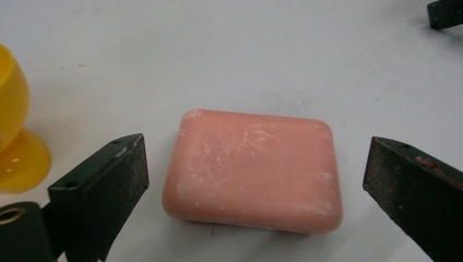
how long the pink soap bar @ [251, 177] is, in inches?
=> Somewhere around 3 in.
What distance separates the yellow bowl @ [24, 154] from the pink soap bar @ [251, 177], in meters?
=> Estimated: 0.12 m.
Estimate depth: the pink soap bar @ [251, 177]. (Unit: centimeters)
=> About 10 cm.
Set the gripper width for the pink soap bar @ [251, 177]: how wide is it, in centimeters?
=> About 5 cm across.
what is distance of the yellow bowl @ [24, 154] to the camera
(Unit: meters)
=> Roughly 0.12 m from the viewpoint.
